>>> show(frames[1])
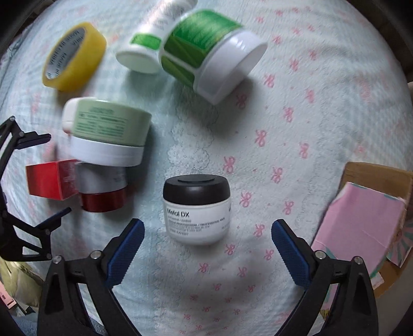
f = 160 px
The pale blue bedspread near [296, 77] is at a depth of 0.124 m.
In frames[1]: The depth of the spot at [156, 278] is 0.161 m.
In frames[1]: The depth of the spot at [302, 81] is 0.124 m.
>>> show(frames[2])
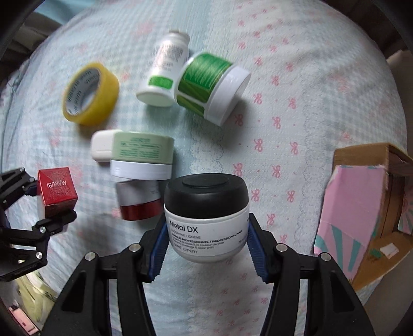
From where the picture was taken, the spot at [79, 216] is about 0.212 m away.
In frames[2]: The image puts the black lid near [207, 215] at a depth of 0.083 m.
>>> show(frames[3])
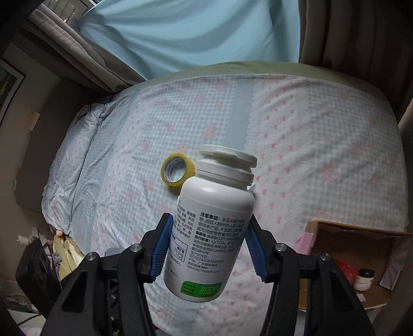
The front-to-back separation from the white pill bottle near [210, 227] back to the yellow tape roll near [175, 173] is 0.365 m.
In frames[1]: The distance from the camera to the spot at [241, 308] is 0.167 m.
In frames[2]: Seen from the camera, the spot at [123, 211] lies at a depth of 0.168 m.
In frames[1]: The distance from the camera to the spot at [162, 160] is 0.140 m.
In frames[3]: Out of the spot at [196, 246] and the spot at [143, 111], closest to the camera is the spot at [196, 246].
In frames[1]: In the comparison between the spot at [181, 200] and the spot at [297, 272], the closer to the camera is the spot at [297, 272].
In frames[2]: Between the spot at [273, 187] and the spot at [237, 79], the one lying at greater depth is the spot at [273, 187].
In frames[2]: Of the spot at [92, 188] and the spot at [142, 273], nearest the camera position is the spot at [142, 273].
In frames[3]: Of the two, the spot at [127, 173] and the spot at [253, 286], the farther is the spot at [127, 173].
